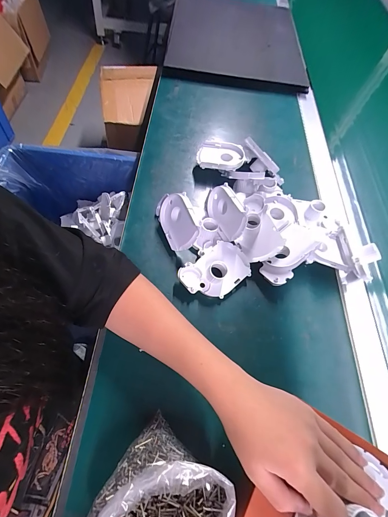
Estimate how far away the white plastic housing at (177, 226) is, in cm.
41.6
